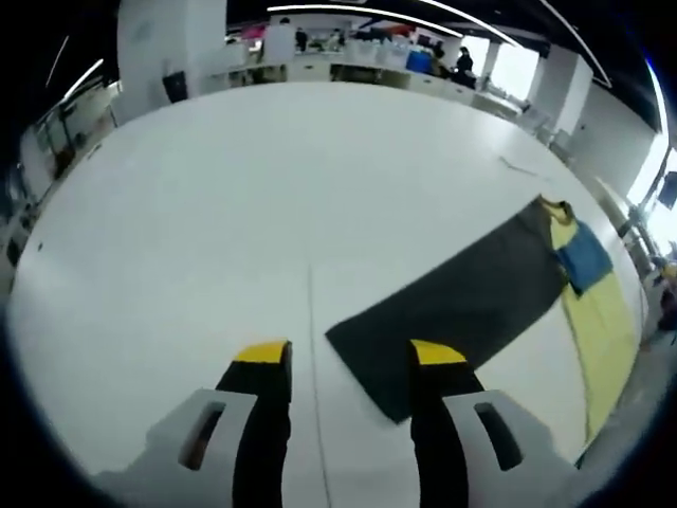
quick check: the spot at pixel <528, 341> or the counter @ <190, 213> closer to cam?
A) the spot at pixel <528, 341>
B) the counter @ <190, 213>
A) the spot at pixel <528, 341>

Estimate how far from the lens the dark grey sleeve @ <465, 303> is.
A) 6.8 cm
B) 11.1 cm
C) 17.9 cm
D) 29.0 cm
C) 17.9 cm

the spot at pixel <384, 79> vs the spot at pixel <202, 223>, which is further away
A) the spot at pixel <202, 223>
B) the spot at pixel <384, 79>
B) the spot at pixel <384, 79>

